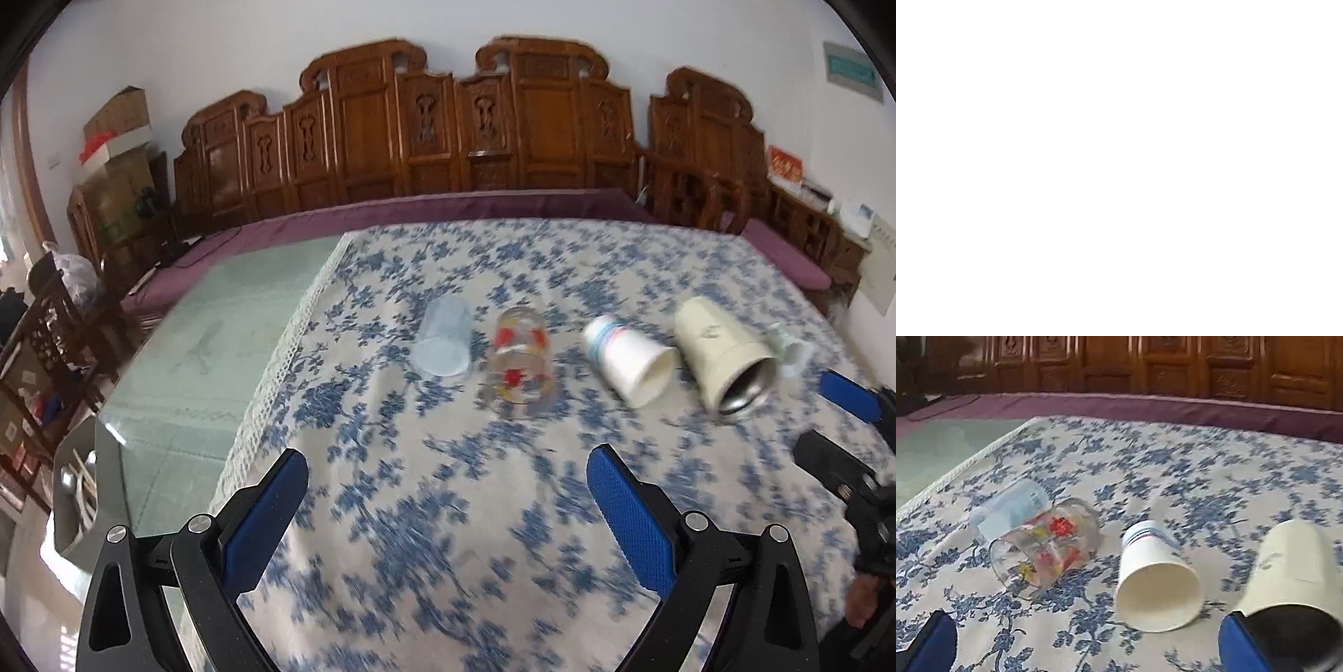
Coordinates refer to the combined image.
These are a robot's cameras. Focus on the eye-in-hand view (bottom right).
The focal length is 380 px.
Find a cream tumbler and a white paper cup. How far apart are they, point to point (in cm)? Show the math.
Cream tumbler: at (1296, 579), depth ≈ 21.3 cm
White paper cup: at (1154, 588), depth ≈ 28.5 cm
Offset in the image plane ≈ 8.3 cm
Depth offset = 28.5 - 21.3 = 7.2 cm
Total distance = √(offset in the image plane² + depth offset²) = √(8.3² + 7.2²) = 11.0 cm
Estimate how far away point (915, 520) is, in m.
0.503
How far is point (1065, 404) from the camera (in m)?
1.292
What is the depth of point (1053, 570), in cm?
34.4
